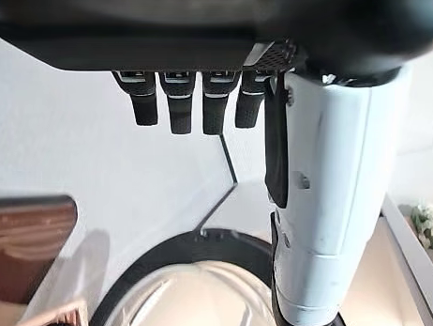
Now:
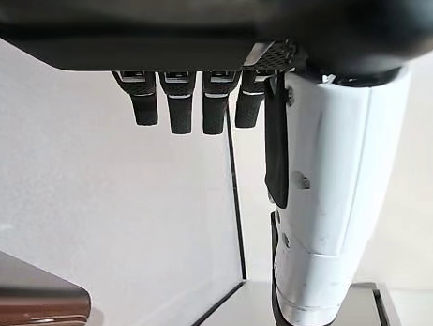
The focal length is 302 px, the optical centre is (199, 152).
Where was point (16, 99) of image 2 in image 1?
out of view
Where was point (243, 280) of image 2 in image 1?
[234, 184]
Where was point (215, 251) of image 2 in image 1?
[204, 162]
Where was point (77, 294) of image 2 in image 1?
[62, 199]
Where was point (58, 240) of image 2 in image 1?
[40, 172]
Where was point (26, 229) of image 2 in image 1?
[2, 167]
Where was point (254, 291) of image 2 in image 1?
[247, 193]
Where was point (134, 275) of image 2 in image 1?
[129, 194]
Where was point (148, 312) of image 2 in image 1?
[151, 224]
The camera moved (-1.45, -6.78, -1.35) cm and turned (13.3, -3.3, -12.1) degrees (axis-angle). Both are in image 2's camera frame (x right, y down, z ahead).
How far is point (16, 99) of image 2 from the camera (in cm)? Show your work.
In image 1: out of view, so can't triangulate
Depth by eye ≈ 63.0 cm
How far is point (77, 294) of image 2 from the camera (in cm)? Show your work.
In image 1: (62, 199)
Lens distortion: small
With the camera's turn undone = (62, 199) rotated by (-13.3, 3.3, 12.1) degrees = (61, 242)
Parallax in y = 242 - 294 = -52 px
Pixels from centre = 242 - 152 = 90 px
Depth = (focal length · move down - pixels from centre · move ahead) / parallax = (302 · (-6.78) - 90 · (-1.35)) / (-52) = (-2047.56 - (-121.5)) / (-52) = -1926.06 / (-52) = 37.0 cm
